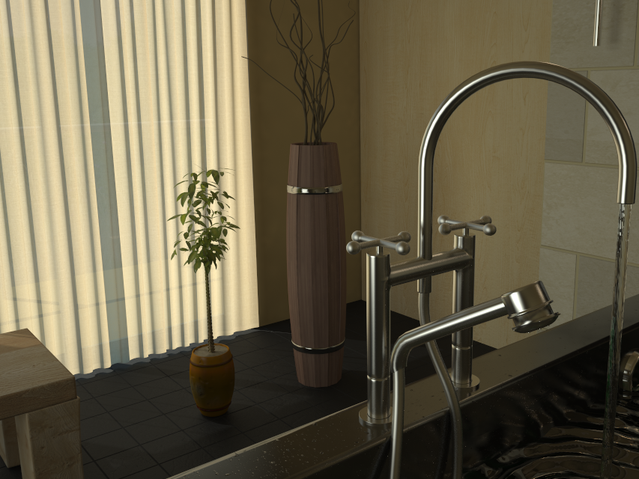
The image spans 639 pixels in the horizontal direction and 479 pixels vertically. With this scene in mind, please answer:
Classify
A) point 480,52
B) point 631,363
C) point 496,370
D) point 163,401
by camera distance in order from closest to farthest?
point 496,370, point 631,363, point 163,401, point 480,52

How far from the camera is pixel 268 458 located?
80 centimetres

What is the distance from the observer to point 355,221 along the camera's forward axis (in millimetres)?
3673

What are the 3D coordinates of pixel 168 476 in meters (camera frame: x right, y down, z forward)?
(-0.47, 0.74, 2.11)

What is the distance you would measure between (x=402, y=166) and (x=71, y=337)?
1.74 meters

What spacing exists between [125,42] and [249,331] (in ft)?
4.84

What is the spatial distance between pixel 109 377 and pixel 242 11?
5.62 feet

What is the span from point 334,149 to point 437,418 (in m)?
1.75

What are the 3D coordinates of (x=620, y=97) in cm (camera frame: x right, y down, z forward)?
(95, -45, 205)

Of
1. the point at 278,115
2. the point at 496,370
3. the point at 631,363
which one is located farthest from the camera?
the point at 278,115

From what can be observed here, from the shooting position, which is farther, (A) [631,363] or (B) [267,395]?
(B) [267,395]

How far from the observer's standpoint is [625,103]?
204 cm

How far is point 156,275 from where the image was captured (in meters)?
2.97

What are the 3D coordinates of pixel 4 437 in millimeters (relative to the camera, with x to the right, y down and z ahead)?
(-995, 627, 2155)

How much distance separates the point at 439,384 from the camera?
0.98 m

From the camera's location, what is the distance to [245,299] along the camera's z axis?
328cm

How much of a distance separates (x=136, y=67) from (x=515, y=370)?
7.33ft

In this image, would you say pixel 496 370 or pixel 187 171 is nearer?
pixel 496 370

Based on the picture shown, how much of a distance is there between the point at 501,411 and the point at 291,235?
65.8 inches

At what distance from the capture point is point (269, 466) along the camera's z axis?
0.78 metres

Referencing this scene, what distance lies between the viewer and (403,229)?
342 cm

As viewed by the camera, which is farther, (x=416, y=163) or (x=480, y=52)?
(x=416, y=163)

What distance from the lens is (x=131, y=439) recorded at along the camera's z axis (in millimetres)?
2337
